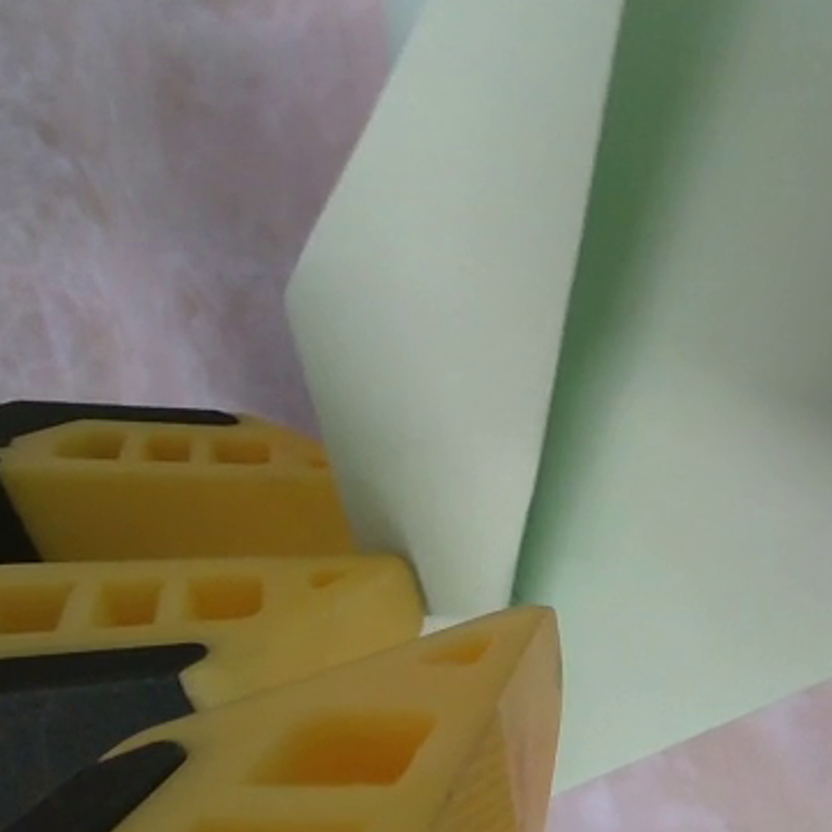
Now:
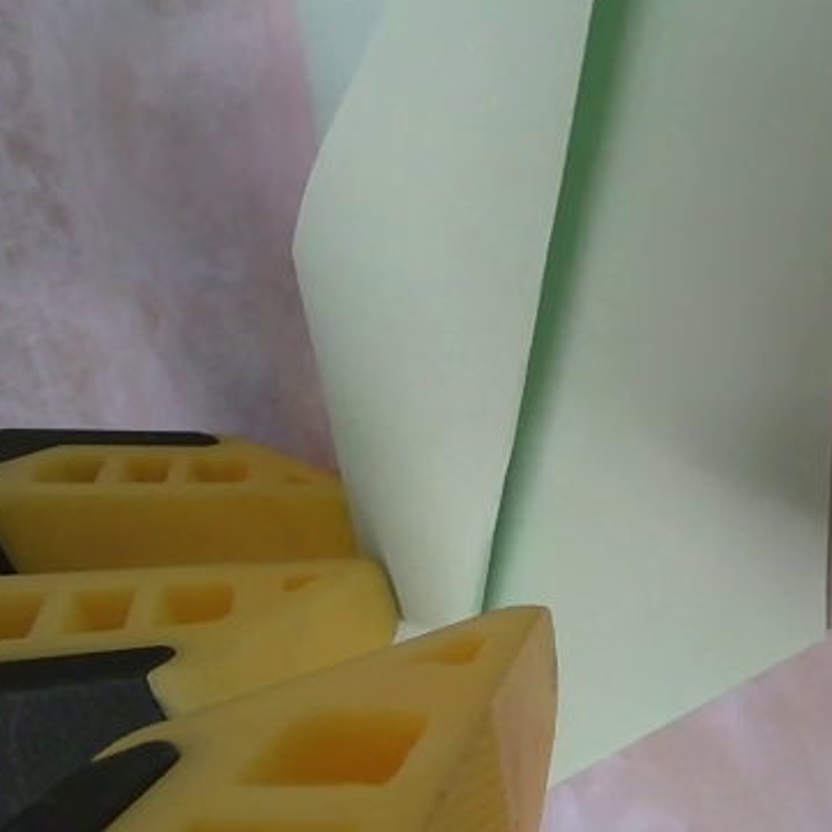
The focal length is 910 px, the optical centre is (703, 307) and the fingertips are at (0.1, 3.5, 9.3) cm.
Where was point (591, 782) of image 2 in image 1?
[628, 779]
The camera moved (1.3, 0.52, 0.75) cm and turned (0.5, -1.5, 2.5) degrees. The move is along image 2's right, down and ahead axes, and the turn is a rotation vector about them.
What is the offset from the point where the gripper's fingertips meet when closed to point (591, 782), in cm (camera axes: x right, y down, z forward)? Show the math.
Same point in image 1: (628, 779)
Lens distortion: small
Without the rotation = (628, 779) rotated by (-0.5, 1.5, -2.5) degrees = (673, 791)
Parallax in x = 673 − 591 = 82 px
Pixels from centre = 673 − 703 = -30 px
Depth = (focal length × move right − pixels from centre × move ahead) / parallax = (910 × 1.3 − (-30) × 0.75) / 82 = (1183 − (-22.5)) / 82 = 1205.5 / 82 = 14.7 cm
Right of the camera = (x − centre x) × depth / focal length = (591 − 703) × 14.7 / 910 = -1.8 cm
Down from the camera = (y − centre y) × depth / focal length = (782 − 307) × 14.7 / 910 = 7.7 cm
From the fingertips = (right, down, depth) − fingertips = (-1.8, 7.7, 14.7) − (0.1, 3.5, 9.3) = (-1.9, 4.2, 5.4) cm
Between the fingers? no
